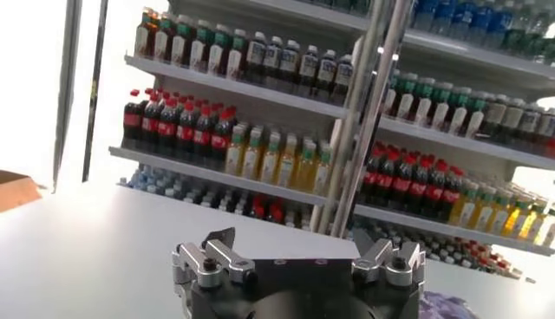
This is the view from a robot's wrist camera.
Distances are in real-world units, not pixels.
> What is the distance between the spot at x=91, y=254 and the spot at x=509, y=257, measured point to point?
67.0 inches or so.
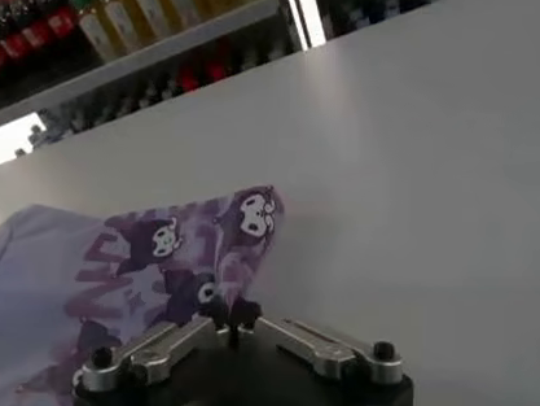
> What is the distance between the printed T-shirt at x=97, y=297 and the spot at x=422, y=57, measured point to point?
11.5 inches or so.
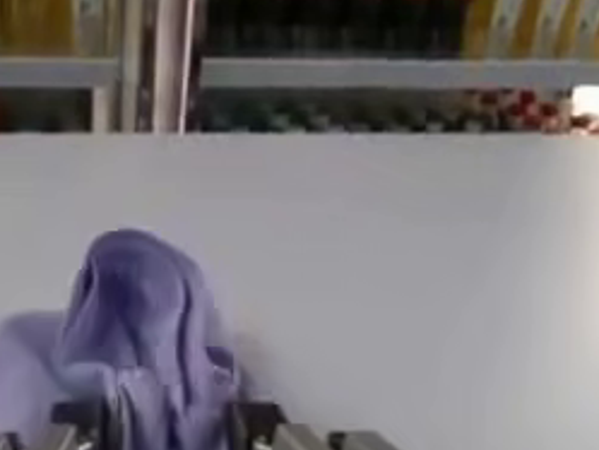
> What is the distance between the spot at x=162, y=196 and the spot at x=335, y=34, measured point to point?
30.4 inches or so.
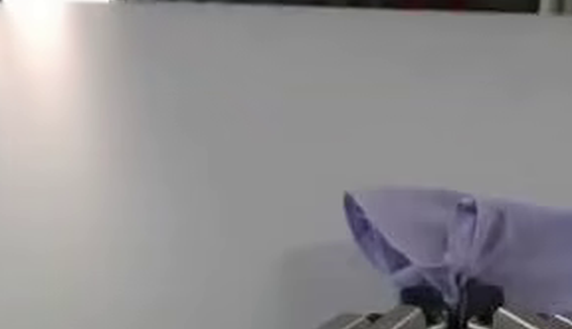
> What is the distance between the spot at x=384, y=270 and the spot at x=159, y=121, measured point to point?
7.3 inches or so.
